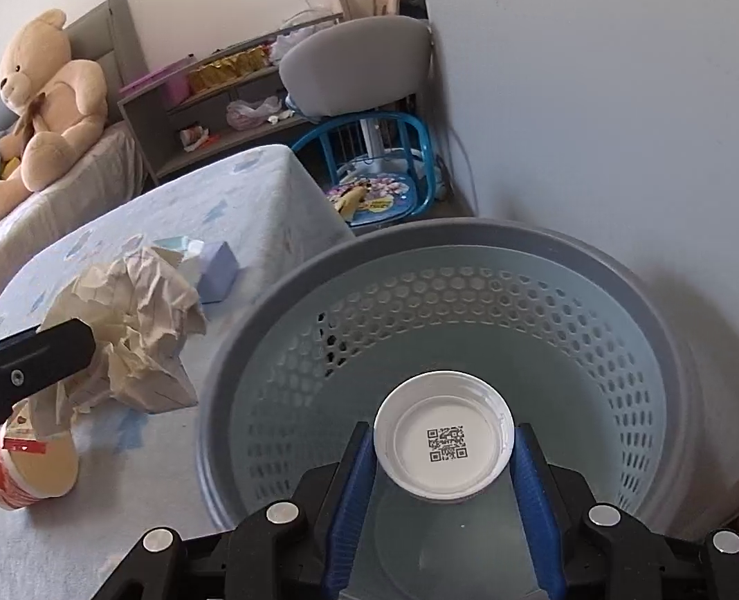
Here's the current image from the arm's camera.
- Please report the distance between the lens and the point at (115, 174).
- about 53.5 inches
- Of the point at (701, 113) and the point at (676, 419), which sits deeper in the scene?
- the point at (701, 113)
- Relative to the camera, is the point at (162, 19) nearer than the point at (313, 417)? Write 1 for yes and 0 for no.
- 0
